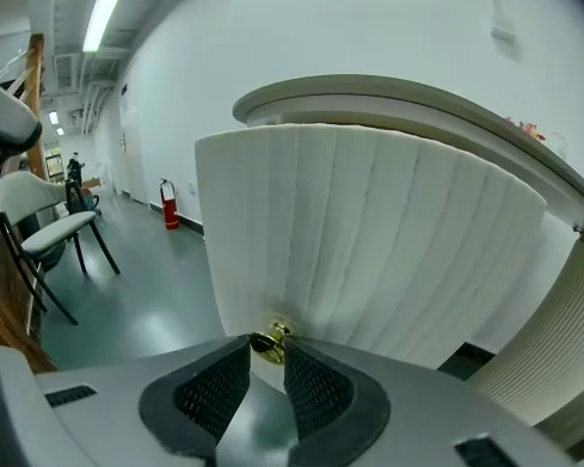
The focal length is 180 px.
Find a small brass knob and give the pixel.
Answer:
(269,342)

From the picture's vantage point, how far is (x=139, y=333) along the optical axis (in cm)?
56.5

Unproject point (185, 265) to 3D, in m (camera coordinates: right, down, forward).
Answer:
(-0.721, 0.213, 1.094)

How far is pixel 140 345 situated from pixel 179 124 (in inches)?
62.83

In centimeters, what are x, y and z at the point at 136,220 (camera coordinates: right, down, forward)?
(-182.9, -19.5, 170.9)

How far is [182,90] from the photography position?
1102mm

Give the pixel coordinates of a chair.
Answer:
(54, 234)

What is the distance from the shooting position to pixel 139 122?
1.64 metres

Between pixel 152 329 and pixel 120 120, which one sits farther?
pixel 120 120

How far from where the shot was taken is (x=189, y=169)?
1328mm

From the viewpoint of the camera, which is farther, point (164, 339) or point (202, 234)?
point (202, 234)

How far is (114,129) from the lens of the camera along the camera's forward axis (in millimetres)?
2311

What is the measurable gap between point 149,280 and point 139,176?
6.852ft

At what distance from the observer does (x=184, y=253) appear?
1.22m

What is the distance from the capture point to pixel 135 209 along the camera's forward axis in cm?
206.3

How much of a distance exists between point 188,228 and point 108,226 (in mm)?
1102

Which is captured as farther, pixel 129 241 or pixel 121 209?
pixel 121 209

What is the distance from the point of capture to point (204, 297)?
86.6 cm

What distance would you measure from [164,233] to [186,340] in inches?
49.35
